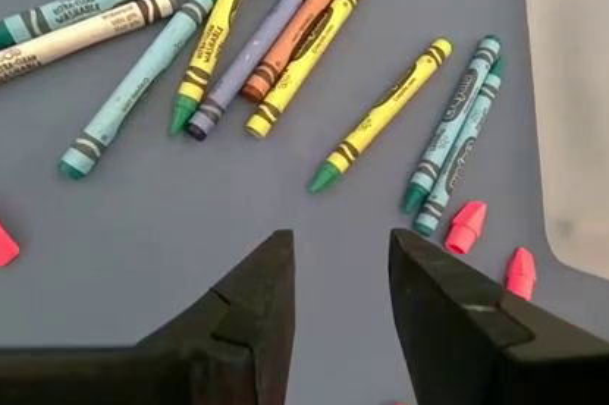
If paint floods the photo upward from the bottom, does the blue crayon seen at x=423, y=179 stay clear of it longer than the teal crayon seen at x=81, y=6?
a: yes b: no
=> b
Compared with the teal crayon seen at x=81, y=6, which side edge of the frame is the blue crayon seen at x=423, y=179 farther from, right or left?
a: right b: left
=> b
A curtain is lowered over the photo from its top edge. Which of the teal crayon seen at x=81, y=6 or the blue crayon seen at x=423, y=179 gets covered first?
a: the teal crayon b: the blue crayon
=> a
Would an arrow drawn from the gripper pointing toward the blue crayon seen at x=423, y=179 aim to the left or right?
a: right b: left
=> a
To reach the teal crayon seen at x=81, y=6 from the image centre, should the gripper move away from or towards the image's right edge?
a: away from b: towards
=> a
